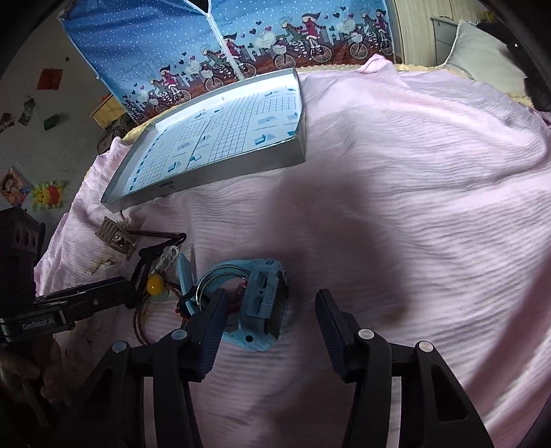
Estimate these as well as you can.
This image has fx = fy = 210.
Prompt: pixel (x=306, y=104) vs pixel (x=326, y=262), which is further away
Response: pixel (x=306, y=104)

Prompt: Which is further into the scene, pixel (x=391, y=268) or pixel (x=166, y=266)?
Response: pixel (x=166, y=266)

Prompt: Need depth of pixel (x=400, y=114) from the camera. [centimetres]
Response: about 18.6 centimetres

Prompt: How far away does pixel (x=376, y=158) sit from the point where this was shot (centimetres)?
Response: about 17.3 centimetres

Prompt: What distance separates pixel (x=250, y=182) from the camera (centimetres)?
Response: about 21.1 centimetres

